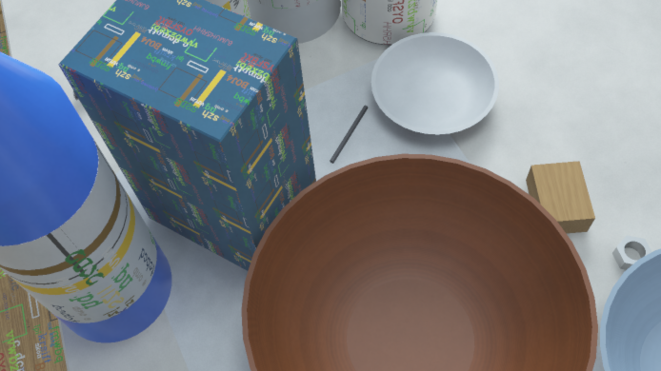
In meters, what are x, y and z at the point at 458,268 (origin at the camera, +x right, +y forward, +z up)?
(0.081, 0.465, -0.053)

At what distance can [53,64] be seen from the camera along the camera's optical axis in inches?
22.60

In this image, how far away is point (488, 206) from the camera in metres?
0.445

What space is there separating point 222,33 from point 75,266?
0.138 meters

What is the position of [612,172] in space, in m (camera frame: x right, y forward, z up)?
(0.192, 0.504, 0.009)

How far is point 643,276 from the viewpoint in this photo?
0.436m

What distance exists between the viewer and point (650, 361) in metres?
0.436

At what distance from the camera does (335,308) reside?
45.8 cm

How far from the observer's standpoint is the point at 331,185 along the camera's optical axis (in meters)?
0.440

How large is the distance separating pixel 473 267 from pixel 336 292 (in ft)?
0.285

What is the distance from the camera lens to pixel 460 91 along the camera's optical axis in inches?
21.12

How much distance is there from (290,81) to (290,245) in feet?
0.368

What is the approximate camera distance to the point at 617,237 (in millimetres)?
481

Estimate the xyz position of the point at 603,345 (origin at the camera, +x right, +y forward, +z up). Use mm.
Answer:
(150, 408, -88)

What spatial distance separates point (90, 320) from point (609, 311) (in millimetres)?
296

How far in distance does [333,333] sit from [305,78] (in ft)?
0.663

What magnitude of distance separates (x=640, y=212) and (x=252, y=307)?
0.265 m

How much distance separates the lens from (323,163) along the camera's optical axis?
0.517 metres
